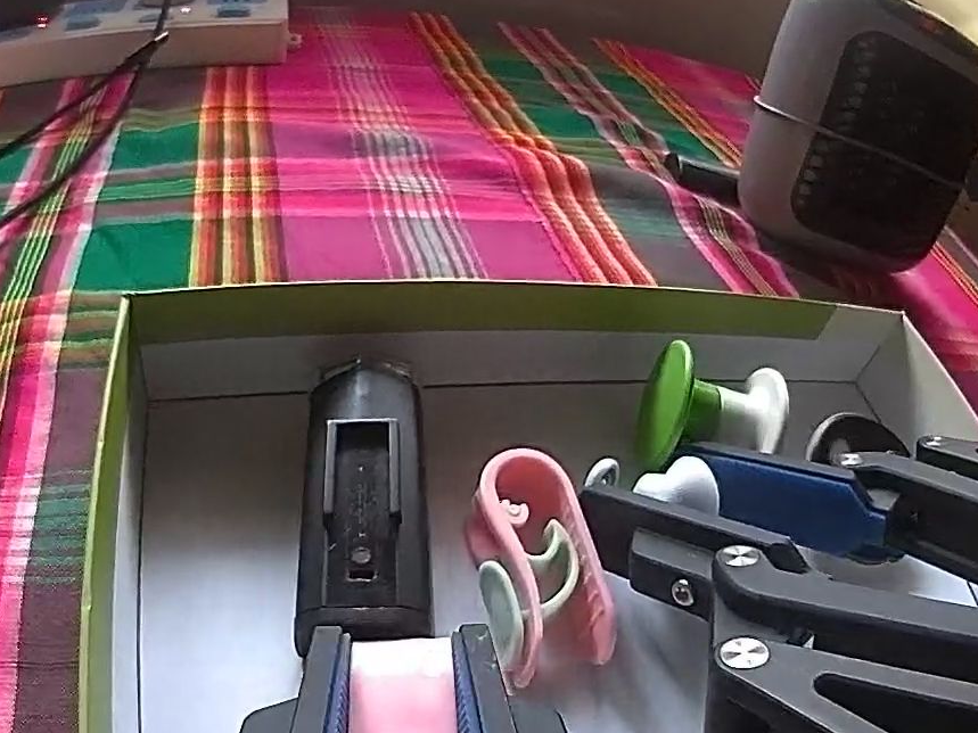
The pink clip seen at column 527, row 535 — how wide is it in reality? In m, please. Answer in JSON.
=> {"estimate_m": 0.025}
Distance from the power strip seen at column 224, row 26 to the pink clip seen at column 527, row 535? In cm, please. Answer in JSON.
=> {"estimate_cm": 30.5}
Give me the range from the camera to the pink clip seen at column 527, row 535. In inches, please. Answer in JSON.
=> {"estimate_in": 5.8}
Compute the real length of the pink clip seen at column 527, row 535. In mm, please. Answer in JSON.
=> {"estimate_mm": 41}
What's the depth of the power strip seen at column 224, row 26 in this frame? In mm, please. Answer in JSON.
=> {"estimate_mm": 298}
